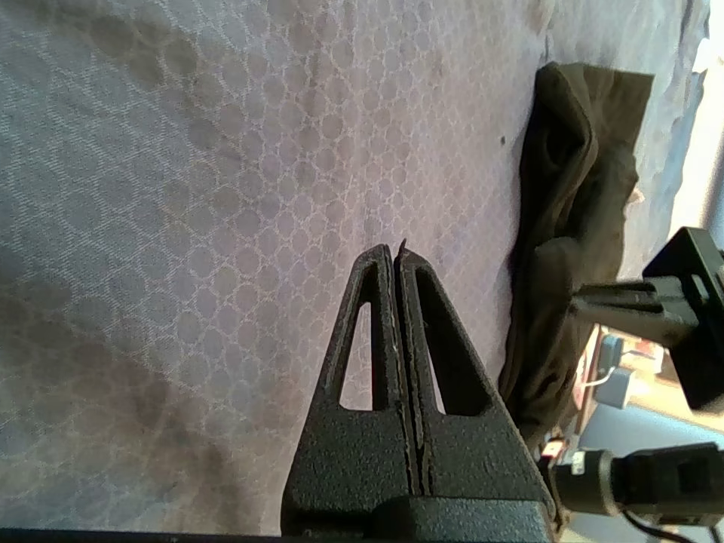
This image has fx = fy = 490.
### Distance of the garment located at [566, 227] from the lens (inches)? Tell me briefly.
Somewhere near 13 inches.

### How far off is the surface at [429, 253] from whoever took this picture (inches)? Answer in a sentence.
The depth is 8 inches.

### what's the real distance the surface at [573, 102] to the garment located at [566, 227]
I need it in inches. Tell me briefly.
Looks like 3 inches.

